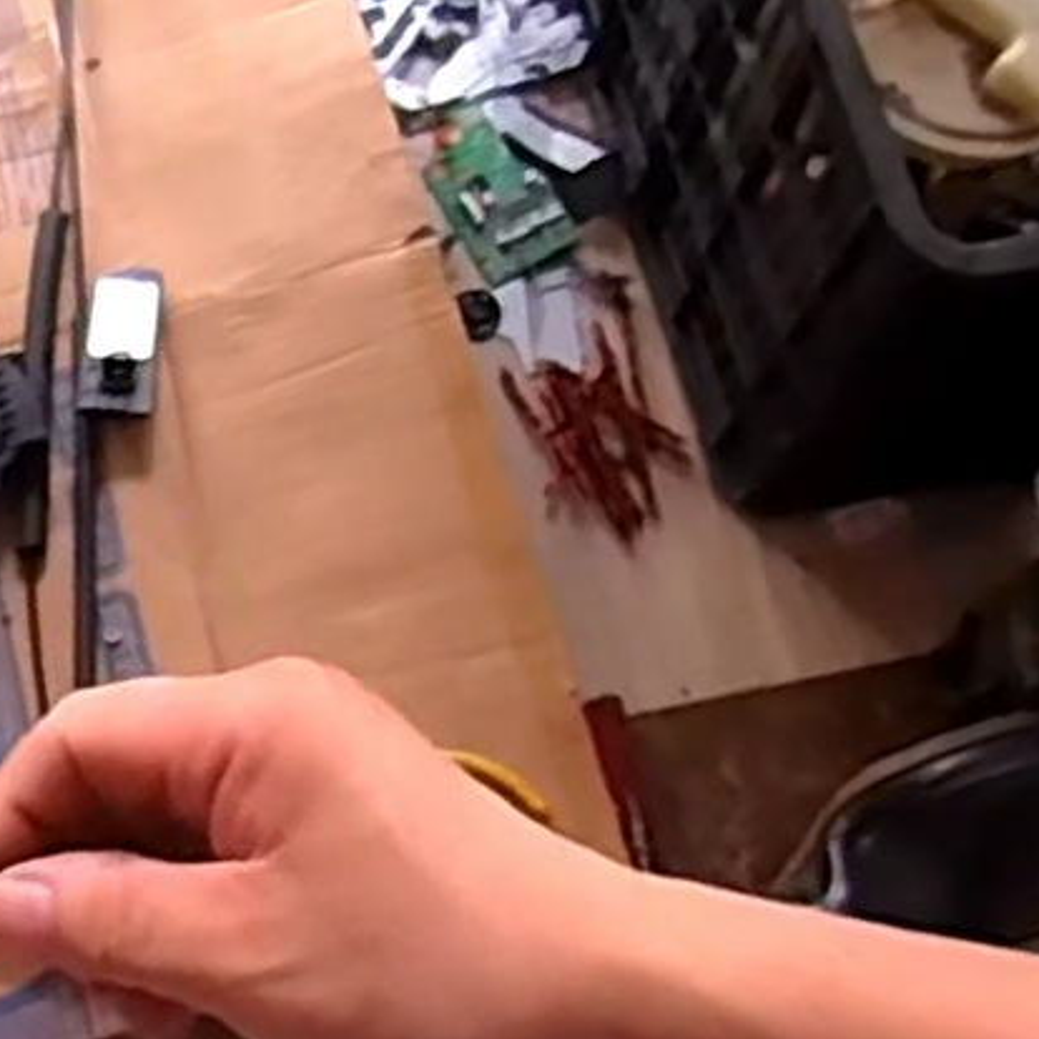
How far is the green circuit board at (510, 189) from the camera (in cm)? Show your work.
Opposite edges: (441, 122), (541, 271)
Actual size ~ 10.4 cm
Size in pixels = sqrt((541 - 441)**2 + (271 - 122)**2) = 179 px
Focal length ~ 1710 px
Distance = focal length * actual size / size in pixels = 1710 * 10.4 / 179 = 99.4 cm
